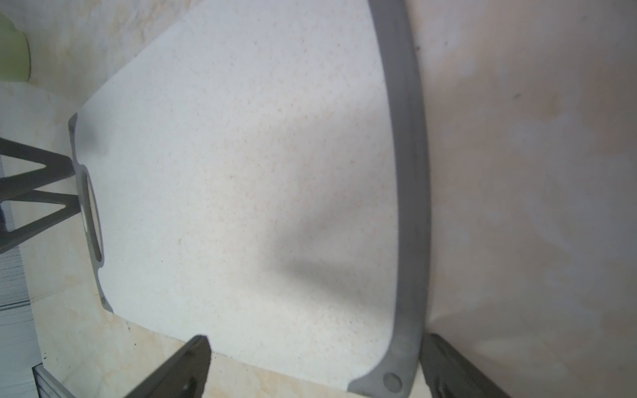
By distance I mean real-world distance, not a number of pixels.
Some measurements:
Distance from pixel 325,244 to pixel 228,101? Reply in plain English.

Pixel 228,101 and pixel 325,244 are 90 millimetres apart.

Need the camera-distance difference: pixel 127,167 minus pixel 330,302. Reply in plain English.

Pixel 127,167 sits deeper in the scene than pixel 330,302, by 75 millimetres.

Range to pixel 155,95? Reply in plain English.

From where the picture was taken, pixel 155,95 is about 156 millimetres away.

